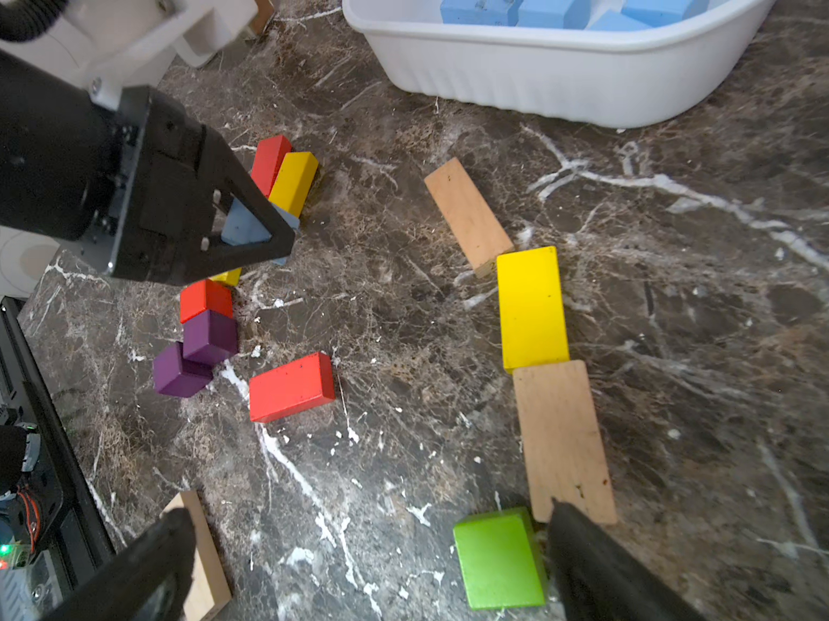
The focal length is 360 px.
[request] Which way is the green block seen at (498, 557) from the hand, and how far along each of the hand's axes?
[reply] 5.2 cm to the right / 5.9 cm down / 3.0 cm forward
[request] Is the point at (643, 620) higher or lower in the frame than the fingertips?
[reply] lower
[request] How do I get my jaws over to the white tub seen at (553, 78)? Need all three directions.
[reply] 9.5 cm to the right / 10.9 cm up / 16.1 cm forward
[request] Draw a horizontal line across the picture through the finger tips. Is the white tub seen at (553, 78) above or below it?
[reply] above
